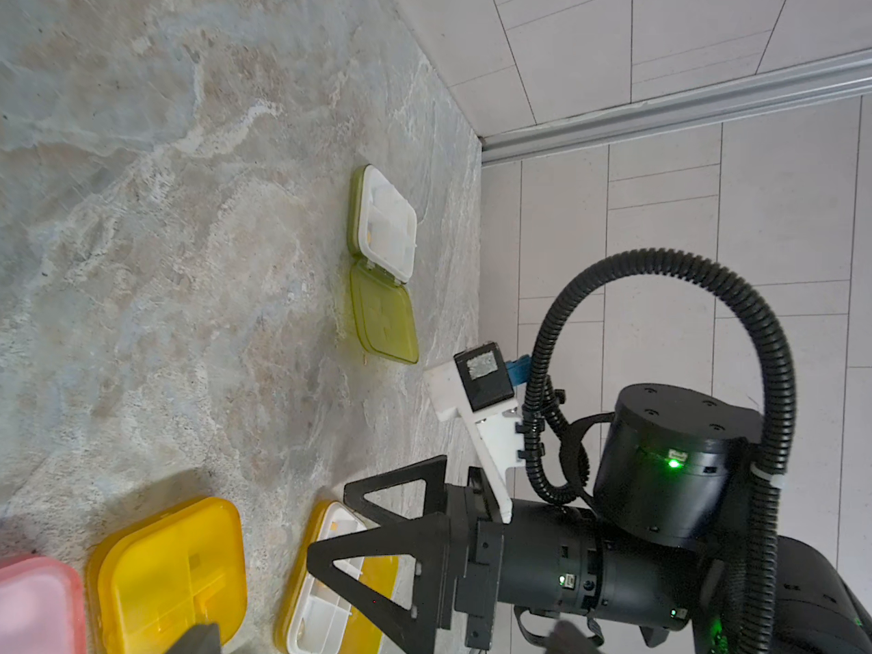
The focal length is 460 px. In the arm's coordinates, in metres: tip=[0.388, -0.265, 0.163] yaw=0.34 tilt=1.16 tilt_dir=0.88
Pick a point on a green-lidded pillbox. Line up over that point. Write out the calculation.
Green-lidded pillbox: pixel (384, 222)
Spot straight below the gripper: (15, 536)
Gap right in the image ≈ 0.245 m
Gap up in the image ≈ 0.174 m
Image right, in the arm's axes = (cos(yaw), sin(yaw)) = (cos(0.34), sin(0.34)) = (0.943, 0.333)
Image up, in the arm's axes = (-sin(yaw), cos(yaw)) = (-0.333, 0.943)
Move = gap right × image right + gap up × image up = 0.245 × (0.943, 0.333) + 0.174 × (-0.333, 0.943) = (0.173, 0.246) m
Goal = tip + move = (0.388, -0.265) + (0.173, 0.246) = (0.561, -0.019) m
Distance to move = √(0.173² + 0.246²) = 0.301 m
Lined up before moving (within 0.02 m)? 0.301 ≥ 0.02, so no
